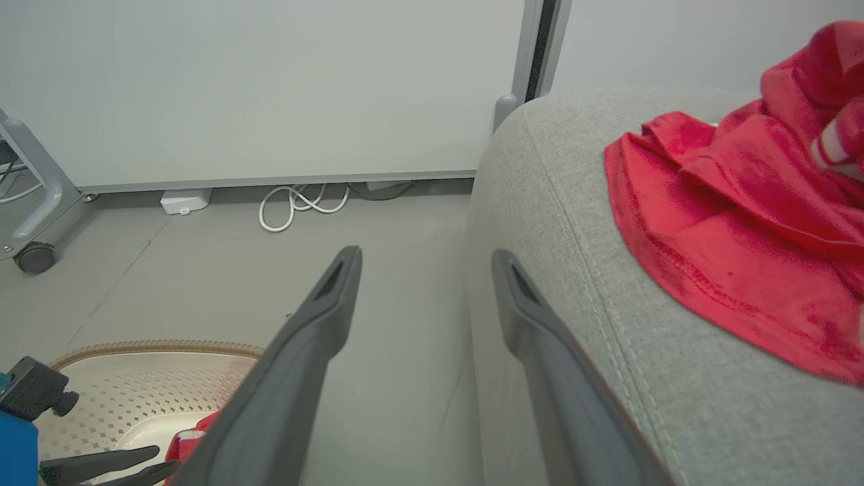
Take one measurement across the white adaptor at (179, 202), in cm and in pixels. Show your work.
True size ≈ 9.9 cm
Edge pixels: (161, 203), (208, 201)
Size in pixels = √((208 − 161)² + (203 − 201)²) = 47 px
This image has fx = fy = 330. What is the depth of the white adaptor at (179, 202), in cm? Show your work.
Depth = focal length × true size ÷ size in pixels = 330 × 9.9 ÷ 47 = 69.5 cm
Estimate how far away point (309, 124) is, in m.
0.62
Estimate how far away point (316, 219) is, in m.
0.72
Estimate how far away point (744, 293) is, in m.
0.14
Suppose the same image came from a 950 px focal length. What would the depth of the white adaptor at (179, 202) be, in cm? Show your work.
Depth = focal length × true size ÷ size in pixels = 950 × 9.9 ÷ 47 = 200.1 cm
